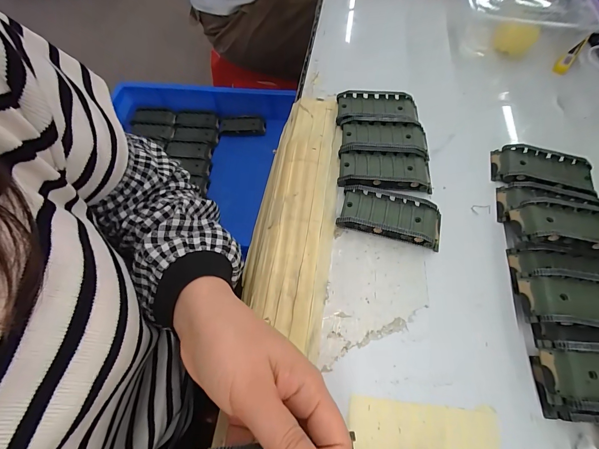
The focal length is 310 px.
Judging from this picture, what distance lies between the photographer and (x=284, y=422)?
0.158 meters

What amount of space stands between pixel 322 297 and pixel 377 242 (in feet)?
0.252

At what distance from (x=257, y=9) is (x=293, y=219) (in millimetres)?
638

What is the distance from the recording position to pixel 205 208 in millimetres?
288

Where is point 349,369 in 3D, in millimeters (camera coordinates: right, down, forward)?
(40, 114, 242)

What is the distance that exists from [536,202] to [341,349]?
22.5 centimetres

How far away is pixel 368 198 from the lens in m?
0.304

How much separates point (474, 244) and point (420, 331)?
10.5 cm

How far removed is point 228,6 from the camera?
713mm

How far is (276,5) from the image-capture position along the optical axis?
2.211 feet

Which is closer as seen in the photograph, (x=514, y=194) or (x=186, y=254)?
(x=186, y=254)

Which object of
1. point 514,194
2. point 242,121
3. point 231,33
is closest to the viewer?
point 514,194

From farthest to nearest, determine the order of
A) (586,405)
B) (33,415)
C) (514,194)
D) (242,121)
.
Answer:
(242,121), (514,194), (586,405), (33,415)

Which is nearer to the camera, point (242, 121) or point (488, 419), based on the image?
point (488, 419)

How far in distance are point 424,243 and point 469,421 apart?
14.0 cm

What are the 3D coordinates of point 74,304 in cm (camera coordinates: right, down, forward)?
(-12.1, 4.3, 16.5)

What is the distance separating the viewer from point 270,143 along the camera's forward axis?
25.27 inches

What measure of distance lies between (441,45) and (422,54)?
3.4 centimetres

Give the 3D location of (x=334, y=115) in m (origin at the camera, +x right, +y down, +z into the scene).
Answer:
(0.043, -0.134, 0.377)

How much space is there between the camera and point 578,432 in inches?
8.78

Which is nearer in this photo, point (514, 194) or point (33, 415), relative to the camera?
point (33, 415)

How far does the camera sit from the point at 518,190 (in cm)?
31.0

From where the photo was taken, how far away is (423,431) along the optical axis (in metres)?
0.223
